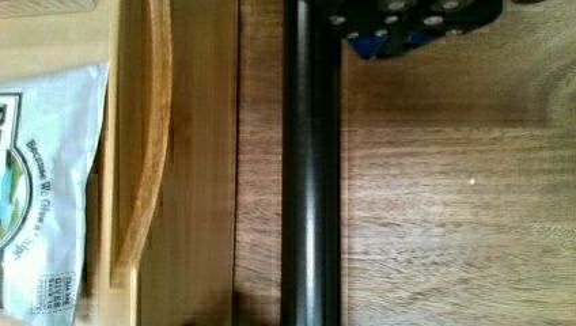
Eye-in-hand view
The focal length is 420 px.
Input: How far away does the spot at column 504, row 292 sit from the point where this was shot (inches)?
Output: Around 7 inches.
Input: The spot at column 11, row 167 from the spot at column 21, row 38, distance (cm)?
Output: Around 8 centimeters.
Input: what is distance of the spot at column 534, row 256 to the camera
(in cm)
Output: Approximately 19 centimeters.
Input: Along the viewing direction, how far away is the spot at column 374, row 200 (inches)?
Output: 8 inches from the camera.
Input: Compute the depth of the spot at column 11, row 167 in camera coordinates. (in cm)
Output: The camera is 19 centimeters from the spot at column 11, row 167.
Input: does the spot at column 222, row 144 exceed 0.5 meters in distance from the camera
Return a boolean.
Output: false
